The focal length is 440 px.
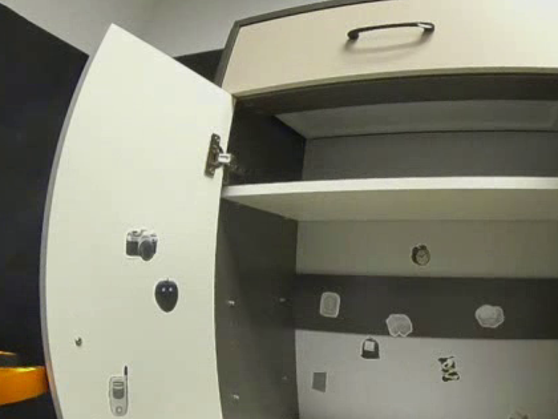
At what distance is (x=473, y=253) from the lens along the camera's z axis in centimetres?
61.4

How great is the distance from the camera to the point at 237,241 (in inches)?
24.19

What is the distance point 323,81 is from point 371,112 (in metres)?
0.148

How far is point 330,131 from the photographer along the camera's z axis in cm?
73.5

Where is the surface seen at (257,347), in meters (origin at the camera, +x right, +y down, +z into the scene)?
(-0.045, 0.236, 0.636)

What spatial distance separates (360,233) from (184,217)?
32.3 centimetres

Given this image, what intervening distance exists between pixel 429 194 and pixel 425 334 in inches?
11.89

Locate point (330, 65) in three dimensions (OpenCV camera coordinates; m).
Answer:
(0.049, -0.195, 0.489)

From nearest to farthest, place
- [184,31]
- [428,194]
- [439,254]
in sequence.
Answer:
[428,194] < [439,254] < [184,31]

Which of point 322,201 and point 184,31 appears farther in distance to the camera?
point 184,31

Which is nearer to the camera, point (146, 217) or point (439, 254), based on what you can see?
point (146, 217)

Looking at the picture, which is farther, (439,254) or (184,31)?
(184,31)

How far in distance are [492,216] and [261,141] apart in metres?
0.378

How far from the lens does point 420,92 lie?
499 mm

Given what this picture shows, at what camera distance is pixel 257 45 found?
1.789ft

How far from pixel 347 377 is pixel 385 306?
16.0 cm

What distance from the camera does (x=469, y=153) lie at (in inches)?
25.33

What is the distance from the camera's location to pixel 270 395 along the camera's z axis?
0.649 m

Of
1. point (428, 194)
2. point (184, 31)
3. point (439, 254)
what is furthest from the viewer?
point (184, 31)

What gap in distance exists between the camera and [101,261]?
1.593ft

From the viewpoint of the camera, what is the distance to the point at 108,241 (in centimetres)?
48.7

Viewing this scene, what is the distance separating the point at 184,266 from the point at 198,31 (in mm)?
1094

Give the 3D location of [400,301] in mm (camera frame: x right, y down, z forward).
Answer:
(194, 170, 656)
